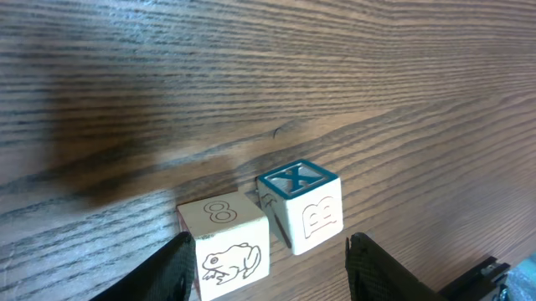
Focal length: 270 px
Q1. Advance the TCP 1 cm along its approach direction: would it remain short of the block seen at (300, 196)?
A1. Yes.

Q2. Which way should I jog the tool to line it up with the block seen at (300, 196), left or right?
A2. right

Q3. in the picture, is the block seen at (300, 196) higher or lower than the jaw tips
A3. Higher.

